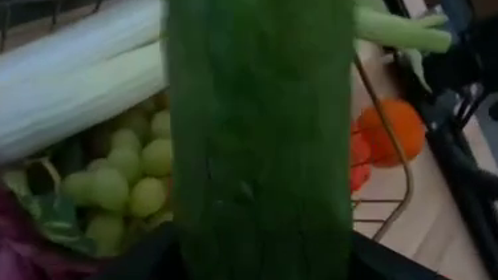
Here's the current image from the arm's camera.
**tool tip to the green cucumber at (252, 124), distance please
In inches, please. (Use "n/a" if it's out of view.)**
1.8 inches.

